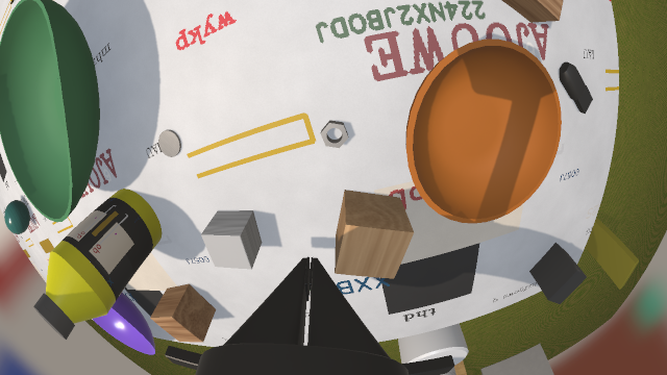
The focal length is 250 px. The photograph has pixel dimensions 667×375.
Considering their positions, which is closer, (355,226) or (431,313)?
(355,226)

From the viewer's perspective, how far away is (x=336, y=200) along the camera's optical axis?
15.3cm

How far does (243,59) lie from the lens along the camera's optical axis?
114mm

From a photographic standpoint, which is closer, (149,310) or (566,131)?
(566,131)

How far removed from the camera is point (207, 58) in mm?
113

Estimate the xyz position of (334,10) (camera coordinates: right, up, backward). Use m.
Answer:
(0.000, 0.088, -0.102)

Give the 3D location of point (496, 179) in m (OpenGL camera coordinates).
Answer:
(0.101, 0.005, -0.130)

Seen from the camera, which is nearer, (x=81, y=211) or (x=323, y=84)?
(x=323, y=84)

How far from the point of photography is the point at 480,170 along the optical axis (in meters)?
0.134

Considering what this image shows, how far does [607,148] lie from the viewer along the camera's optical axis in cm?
12.4

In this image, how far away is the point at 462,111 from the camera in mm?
120

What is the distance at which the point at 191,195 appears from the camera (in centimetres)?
15.4

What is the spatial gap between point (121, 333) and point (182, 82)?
427 mm

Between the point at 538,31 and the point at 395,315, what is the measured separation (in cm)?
26.0

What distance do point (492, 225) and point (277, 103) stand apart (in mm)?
173

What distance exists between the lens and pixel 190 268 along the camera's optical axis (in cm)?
19.1

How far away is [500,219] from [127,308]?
408 millimetres
